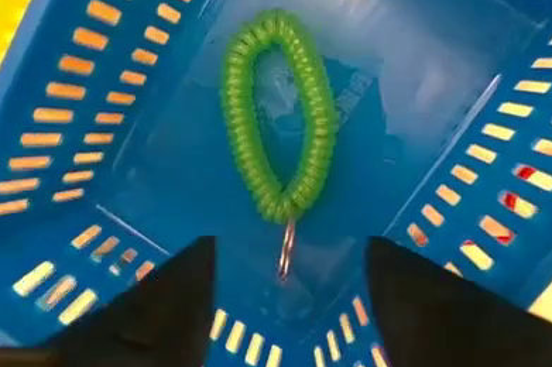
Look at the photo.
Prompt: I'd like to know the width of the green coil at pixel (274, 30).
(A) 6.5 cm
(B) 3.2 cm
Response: B

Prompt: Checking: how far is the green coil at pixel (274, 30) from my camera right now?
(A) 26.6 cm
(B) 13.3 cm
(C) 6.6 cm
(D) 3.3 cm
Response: B

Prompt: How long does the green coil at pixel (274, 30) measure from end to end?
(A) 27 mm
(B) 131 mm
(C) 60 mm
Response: C

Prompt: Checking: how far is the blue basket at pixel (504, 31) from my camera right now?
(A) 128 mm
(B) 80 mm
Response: A

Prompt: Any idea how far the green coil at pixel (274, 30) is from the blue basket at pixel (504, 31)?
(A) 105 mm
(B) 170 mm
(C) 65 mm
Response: C

